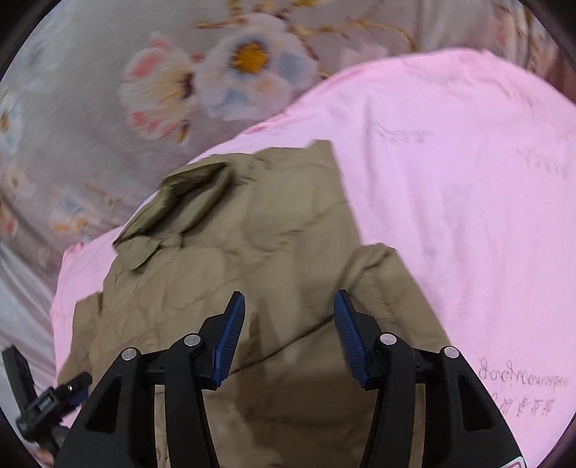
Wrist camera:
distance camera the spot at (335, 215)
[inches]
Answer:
6.7
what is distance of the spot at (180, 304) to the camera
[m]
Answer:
0.199
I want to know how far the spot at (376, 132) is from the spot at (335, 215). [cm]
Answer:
15.4
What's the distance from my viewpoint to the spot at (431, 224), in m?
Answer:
0.154
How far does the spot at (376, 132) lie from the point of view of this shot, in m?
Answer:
0.240
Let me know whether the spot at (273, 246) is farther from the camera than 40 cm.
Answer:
Nope.
